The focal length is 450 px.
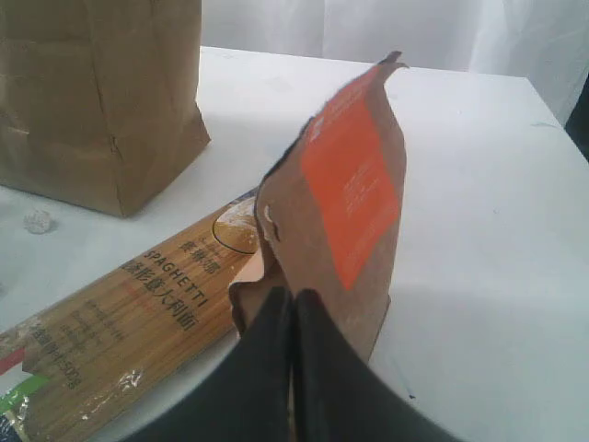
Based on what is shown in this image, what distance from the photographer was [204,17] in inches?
31.72

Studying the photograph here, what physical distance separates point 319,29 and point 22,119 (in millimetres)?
568

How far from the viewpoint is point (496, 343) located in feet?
0.952

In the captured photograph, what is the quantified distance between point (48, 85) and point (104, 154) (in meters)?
0.072

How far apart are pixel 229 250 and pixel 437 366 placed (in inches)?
5.82

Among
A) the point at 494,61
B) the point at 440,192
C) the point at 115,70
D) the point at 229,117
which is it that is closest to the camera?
the point at 115,70

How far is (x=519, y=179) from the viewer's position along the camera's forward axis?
1.435ft

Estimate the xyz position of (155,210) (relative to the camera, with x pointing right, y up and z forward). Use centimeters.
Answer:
(-12.5, -0.9, 41.3)

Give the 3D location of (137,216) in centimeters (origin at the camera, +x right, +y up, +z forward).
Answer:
(-13.9, -1.4, 40.6)

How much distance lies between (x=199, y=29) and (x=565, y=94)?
2.044 feet

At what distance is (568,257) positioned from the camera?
1.155 feet

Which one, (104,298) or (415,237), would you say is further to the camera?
(415,237)

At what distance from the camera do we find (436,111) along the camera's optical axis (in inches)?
21.99

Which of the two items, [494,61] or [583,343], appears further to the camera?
[494,61]

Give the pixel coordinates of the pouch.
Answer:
[340, 184]

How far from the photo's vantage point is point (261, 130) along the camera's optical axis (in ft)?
1.759

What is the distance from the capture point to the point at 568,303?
0.316m

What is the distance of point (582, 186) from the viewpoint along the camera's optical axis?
1.402 feet
